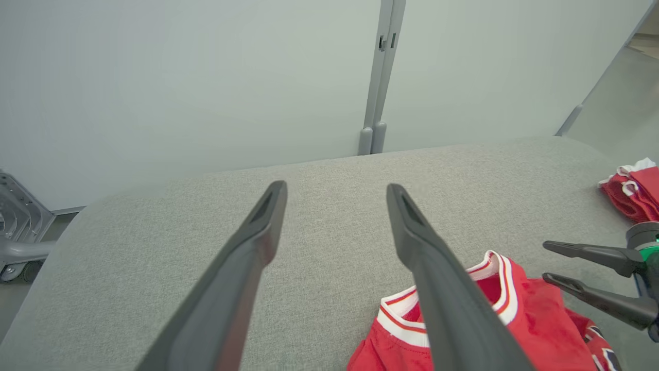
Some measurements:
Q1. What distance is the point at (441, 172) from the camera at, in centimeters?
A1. ~42.9 cm

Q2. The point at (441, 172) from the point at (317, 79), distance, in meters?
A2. ~0.361 m

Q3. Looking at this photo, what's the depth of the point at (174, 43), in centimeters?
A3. ~48.1 cm

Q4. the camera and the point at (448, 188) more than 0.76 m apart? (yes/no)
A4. no

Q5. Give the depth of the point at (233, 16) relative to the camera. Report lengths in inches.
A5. ~18.8 in

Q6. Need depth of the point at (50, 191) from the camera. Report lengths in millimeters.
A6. ~620 mm

